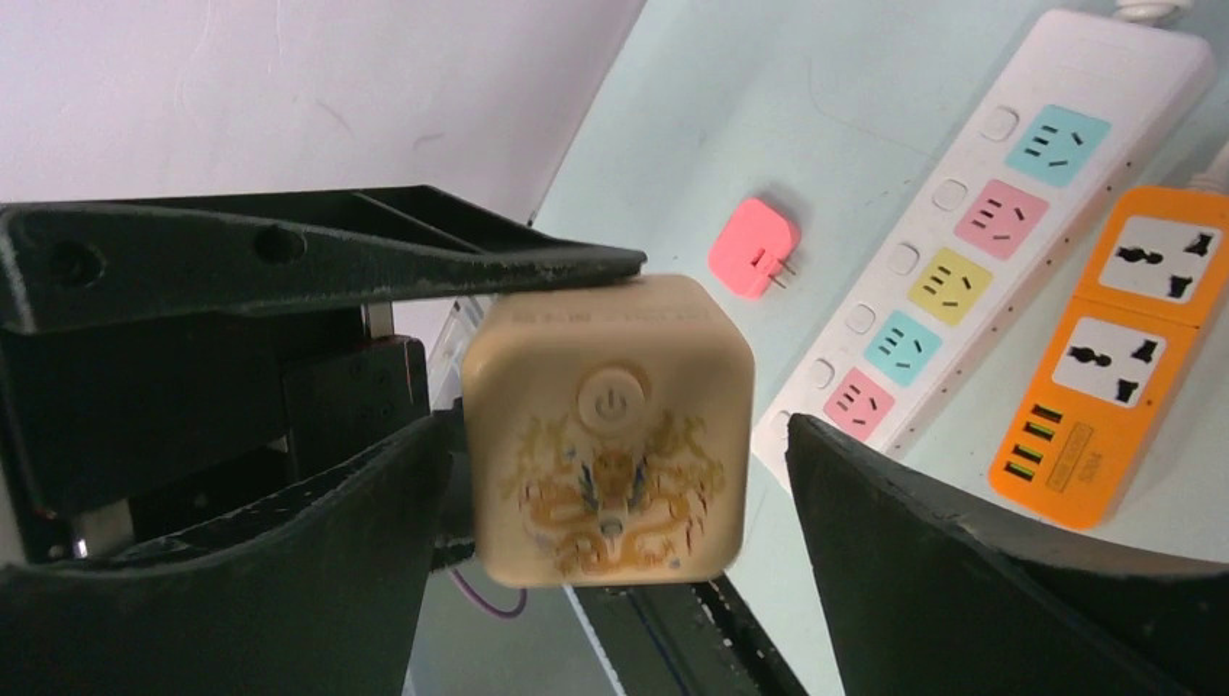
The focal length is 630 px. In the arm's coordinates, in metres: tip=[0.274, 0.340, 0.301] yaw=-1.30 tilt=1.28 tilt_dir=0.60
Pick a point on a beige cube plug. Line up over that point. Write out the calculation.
Beige cube plug: pixel (607, 370)
Where the gripper would land: (987, 465)
Offset right in the image ~ 0.026 m (measured in the arm's xy plane; from this camera angle, the point appears left of the landing spot)
Offset up in the image ~ 0.004 m
Image right, in the arm's axes = (cos(yaw), sin(yaw)) = (cos(-1.30), sin(-1.30)) = (0.267, -0.964)
Image up, in the arm's axes = (-sin(yaw), cos(yaw)) = (0.964, 0.267)
Move = offset right * image right + offset up * image up = 0.026 * (0.267, -0.964) + 0.004 * (0.964, 0.267) = (0.011, -0.024) m
Target = tip + move = (0.274, 0.340) + (0.011, -0.024) = (0.285, 0.316) m
Distance to move = sqrt(0.011**2 + (-0.024)**2) = 0.026 m
Lined up before the move (within 0.02 m)? 0.026 >= 0.02, so no
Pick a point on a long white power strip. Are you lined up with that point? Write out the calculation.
Long white power strip: pixel (1099, 86)
Where the gripper would land: (987, 465)
Offset right in the image ~ 0.076 m
Offset up in the image ~ 0.175 m
Image right, in the arm's axes = (cos(yaw), sin(yaw)) = (cos(-1.30), sin(-1.30)) = (0.267, -0.964)
Image up, in the arm's axes = (-sin(yaw), cos(yaw)) = (0.964, 0.267)
Move = offset right * image right + offset up * image up = 0.076 * (0.267, -0.964) + 0.175 * (0.964, 0.267) = (0.189, -0.027) m
Target = tip + move = (0.274, 0.340) + (0.189, -0.027) = (0.463, 0.313) m
Distance to move = sqrt(0.189**2 + (-0.027)**2) = 0.191 m
Lined up (within 0.02 m)? 0.191 >= 0.02, so no
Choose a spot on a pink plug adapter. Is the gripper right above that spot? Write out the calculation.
Pink plug adapter: pixel (752, 247)
Where the gripper would land: (987, 465)
Offset right in the image ~ -0.140 m
Offset up in the image ~ 0.166 m
Image right, in the arm's axes = (cos(yaw), sin(yaw)) = (cos(-1.30), sin(-1.30)) = (0.267, -0.964)
Image up, in the arm's axes = (-sin(yaw), cos(yaw)) = (0.964, 0.267)
Move = offset right * image right + offset up * image up = -0.140 * (0.267, -0.964) + 0.166 * (0.964, 0.267) = (0.123, 0.179) m
Target = tip + move = (0.274, 0.340) + (0.123, 0.179) = (0.397, 0.519) m
Distance to move = sqrt(0.123**2 + 0.179**2) = 0.217 m
Lined up (within 0.02 m)? 0.217 >= 0.02, so no
